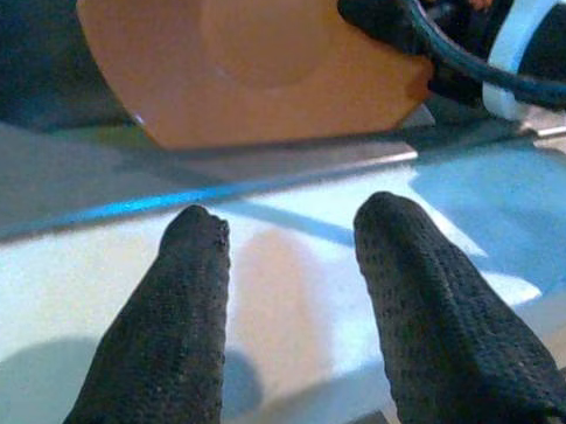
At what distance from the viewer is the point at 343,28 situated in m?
0.252

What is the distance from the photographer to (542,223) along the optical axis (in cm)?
18.4

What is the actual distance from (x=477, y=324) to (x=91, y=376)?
51mm

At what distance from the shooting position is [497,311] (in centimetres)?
6.6

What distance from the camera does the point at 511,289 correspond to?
155 mm

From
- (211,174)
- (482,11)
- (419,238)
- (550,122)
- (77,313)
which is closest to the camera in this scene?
(419,238)

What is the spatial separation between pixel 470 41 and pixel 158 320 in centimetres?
18.6

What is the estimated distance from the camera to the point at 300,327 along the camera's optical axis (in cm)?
13.4

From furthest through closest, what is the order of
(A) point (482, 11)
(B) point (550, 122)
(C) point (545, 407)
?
(B) point (550, 122) → (A) point (482, 11) → (C) point (545, 407)

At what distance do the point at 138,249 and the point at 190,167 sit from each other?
4.3cm

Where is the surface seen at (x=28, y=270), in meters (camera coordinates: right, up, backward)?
(-0.067, -0.015, -0.122)

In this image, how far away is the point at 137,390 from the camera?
0.057m

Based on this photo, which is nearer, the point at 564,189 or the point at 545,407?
the point at 545,407

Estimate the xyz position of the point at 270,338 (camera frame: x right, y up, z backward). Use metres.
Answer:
(-0.004, -0.034, -0.130)

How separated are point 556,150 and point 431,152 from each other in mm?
68

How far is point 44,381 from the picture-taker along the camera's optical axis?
0.103 meters

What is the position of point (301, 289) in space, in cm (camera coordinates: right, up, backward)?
(0.5, -2.3, -14.3)

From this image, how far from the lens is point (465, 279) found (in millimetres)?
70

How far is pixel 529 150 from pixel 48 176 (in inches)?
8.04

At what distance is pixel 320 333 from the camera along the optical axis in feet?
0.438

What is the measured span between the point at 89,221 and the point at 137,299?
0.255 ft

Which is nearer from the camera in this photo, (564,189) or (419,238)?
(419,238)
